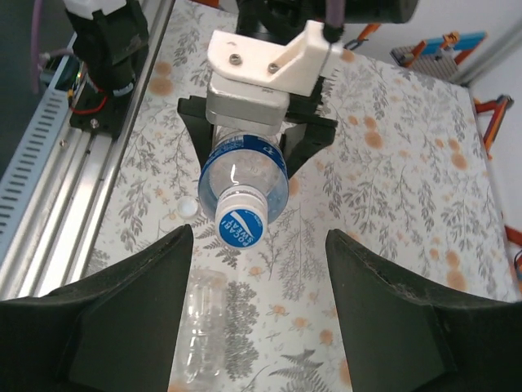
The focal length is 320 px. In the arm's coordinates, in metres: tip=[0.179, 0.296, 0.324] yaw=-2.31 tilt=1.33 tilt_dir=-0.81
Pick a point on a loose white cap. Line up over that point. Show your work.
Loose white cap: at (189, 208)
Spot straight below the gripper: (240, 256)
Offset right in the picture ≈ -0.020 m
Offset up in the picture ≈ 0.136 m
Picture right, in the arm's axes = (cos(yaw), sin(yaw)) = (cos(-2.31), sin(-2.31)) = (-0.674, -0.739)
Picture up, in the arm's axes = (-sin(yaw), cos(yaw)) = (0.739, -0.674)
Move = offset right × picture right + offset up × picture up = -0.020 × (-0.674, -0.739) + 0.136 × (0.739, -0.674) = (0.114, -0.077) m
New position = tip + move = (0.179, 0.296) + (0.114, -0.077) = (0.293, 0.219) m
Length of the move = √(0.114² + (-0.077)²) = 0.138 m
Lined up to begin with (within 0.02 m)? 0.138 ≥ 0.02, so no
